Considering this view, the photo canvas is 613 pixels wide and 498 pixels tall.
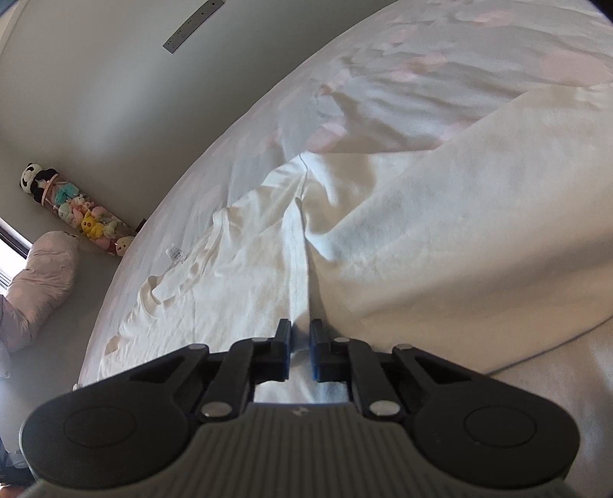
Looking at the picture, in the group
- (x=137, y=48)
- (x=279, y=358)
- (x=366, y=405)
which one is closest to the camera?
(x=366, y=405)

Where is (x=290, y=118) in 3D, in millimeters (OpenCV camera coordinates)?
(-20, -208, 401)

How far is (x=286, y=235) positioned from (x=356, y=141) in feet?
0.327

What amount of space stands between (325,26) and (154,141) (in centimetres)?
121.4

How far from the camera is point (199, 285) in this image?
27.0cm

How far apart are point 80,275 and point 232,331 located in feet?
6.398

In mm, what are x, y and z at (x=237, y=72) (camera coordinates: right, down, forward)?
(-359, -1007, 1312)

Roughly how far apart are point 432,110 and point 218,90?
155.2 centimetres

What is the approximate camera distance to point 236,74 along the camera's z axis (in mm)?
1320

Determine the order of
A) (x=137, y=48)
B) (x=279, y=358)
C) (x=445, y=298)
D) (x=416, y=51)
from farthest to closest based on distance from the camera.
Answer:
(x=137, y=48)
(x=416, y=51)
(x=445, y=298)
(x=279, y=358)

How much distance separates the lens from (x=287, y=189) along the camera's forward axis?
0.245 m

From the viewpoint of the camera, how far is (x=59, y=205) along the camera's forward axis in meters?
1.419

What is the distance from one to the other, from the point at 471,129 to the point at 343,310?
0.426 ft

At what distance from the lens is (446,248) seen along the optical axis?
0.394 ft

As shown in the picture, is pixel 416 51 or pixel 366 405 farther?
pixel 416 51

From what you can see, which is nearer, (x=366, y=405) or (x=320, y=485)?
(x=320, y=485)

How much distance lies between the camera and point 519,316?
8.8 centimetres

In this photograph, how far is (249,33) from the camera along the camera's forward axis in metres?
1.175

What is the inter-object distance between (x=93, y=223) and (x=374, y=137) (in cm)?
204.5

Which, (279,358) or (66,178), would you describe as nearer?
(279,358)

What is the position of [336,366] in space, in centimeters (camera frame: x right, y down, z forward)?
(1.0, 3.4, 8.4)

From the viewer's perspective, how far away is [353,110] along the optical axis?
0.869 ft

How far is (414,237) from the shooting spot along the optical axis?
135 mm
